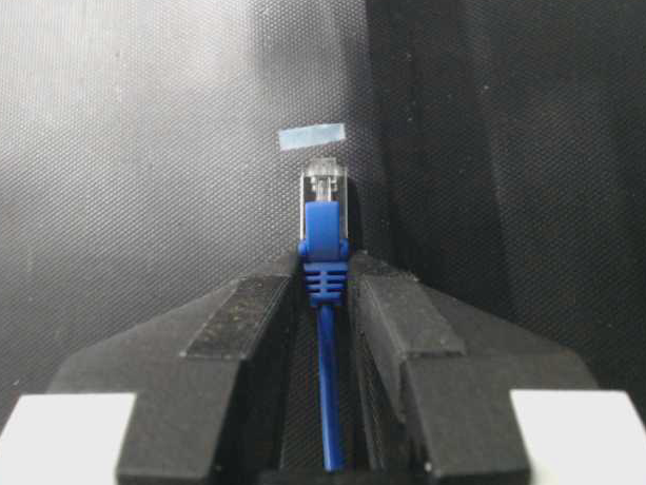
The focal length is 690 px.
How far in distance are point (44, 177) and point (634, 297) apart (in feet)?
0.481

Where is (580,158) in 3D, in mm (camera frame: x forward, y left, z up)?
(162, -61, 20)

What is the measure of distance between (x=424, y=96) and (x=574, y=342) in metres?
0.068

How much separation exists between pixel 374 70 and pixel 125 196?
70 millimetres

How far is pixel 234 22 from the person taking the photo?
0.180 meters

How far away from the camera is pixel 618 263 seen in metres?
0.156

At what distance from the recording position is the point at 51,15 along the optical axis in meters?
0.187

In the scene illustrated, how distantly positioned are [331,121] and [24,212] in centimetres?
8.2

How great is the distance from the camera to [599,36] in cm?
16.8

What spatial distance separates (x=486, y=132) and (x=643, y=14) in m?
0.049

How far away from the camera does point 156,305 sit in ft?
0.546

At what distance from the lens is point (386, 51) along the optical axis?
0.173 metres

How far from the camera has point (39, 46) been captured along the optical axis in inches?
7.28

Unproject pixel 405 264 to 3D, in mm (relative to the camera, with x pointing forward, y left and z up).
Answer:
(161, -19, -5)

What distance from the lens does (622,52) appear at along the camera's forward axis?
0.547 feet

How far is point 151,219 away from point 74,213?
0.067 ft

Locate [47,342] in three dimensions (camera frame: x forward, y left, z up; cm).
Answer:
(16.7, 6.7, -2.4)

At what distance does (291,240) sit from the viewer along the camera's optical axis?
166mm
